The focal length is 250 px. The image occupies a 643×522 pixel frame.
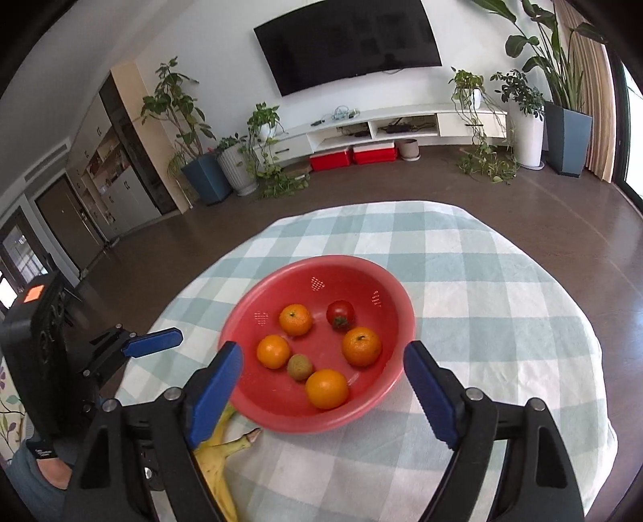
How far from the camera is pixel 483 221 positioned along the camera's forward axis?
1054mm

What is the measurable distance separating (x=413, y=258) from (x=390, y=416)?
0.208m

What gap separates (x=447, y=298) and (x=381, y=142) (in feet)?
6.366

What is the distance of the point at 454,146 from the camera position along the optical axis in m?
1.802

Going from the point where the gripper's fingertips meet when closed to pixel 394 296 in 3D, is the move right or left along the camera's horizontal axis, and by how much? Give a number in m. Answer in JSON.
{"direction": "right", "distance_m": 0.065}

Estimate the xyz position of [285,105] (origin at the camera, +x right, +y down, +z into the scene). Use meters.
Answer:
(-0.340, -1.615, 1.855)

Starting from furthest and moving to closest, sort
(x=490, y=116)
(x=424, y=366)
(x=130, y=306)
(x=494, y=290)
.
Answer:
(x=130, y=306), (x=490, y=116), (x=494, y=290), (x=424, y=366)

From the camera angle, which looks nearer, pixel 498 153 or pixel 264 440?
pixel 264 440

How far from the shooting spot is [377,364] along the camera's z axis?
0.221 m

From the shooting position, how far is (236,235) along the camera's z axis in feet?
5.729

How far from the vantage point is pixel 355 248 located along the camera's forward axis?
0.376 m

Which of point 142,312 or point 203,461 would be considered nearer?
point 203,461

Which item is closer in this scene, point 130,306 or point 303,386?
point 303,386

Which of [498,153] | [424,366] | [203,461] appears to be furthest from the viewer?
[498,153]

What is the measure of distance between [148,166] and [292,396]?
135.22 inches

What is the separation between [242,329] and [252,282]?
146 millimetres

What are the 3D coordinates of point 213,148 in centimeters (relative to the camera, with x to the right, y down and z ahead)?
(-120.2, -144.2, 225.3)

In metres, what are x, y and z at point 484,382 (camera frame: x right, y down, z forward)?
(0.151, 0.096, 0.179)

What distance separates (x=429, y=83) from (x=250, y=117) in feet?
5.576

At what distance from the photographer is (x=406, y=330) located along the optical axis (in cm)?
18.9

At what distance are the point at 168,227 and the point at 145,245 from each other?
0.408 m

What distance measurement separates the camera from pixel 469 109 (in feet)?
3.890

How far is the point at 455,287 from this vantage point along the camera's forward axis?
0.264 meters

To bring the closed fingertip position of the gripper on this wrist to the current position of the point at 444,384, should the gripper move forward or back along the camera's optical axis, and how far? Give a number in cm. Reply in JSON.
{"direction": "back", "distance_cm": 5.2}

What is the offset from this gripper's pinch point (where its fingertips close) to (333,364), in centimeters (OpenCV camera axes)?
(1.1, 5.3, 11.8)

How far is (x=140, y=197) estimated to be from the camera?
2.749 metres

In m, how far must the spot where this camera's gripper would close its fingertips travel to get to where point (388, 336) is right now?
0.116
